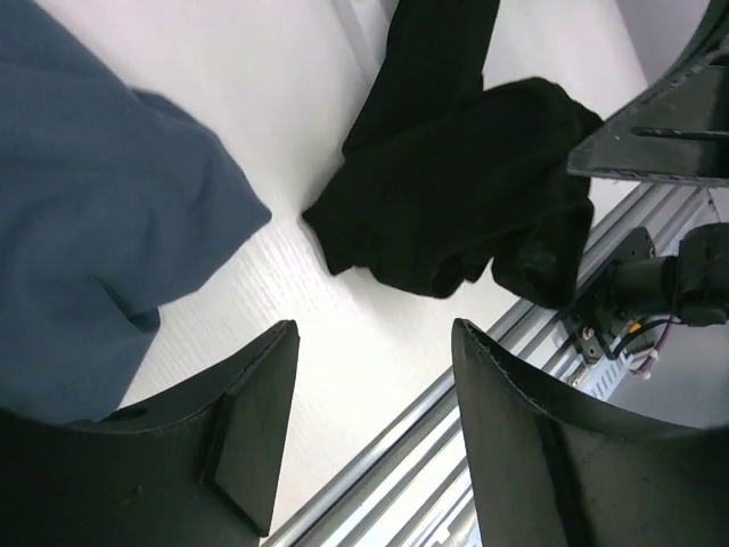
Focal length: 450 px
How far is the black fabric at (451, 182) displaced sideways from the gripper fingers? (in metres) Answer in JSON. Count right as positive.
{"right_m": 0.047}
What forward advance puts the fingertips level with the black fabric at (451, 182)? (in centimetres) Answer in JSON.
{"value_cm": 13.3}
